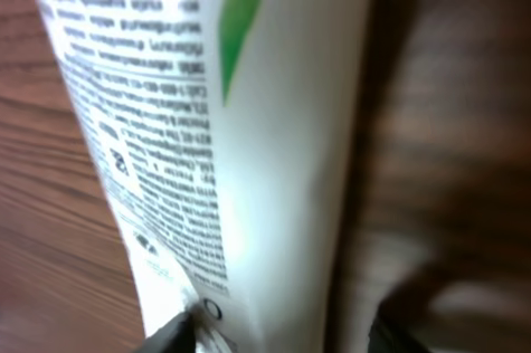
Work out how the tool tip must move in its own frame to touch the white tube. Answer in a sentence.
Relative to the gripper's fingertips, the white tube is positioned 1.0 centimeters left, 6.5 centimeters up and 1.7 centimeters back.
